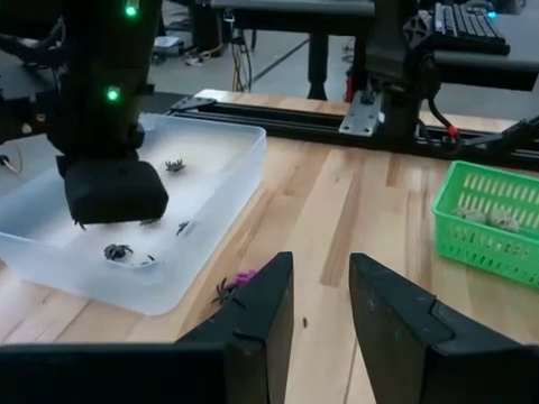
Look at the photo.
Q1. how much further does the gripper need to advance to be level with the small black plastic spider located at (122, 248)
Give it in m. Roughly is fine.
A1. 0.23

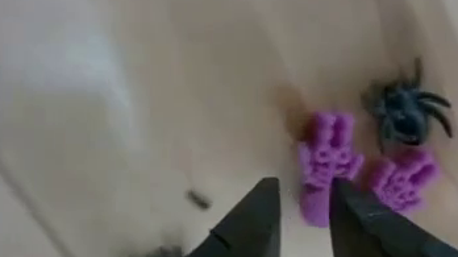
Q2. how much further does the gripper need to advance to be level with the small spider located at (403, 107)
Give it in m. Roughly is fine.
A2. 0.03

